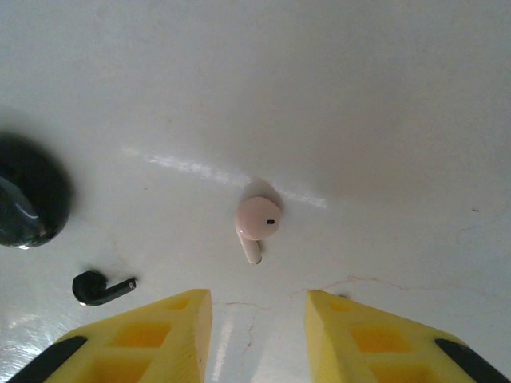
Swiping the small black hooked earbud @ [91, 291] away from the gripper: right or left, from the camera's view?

Left.

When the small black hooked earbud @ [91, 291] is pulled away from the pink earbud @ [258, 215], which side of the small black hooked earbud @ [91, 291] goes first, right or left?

Left.

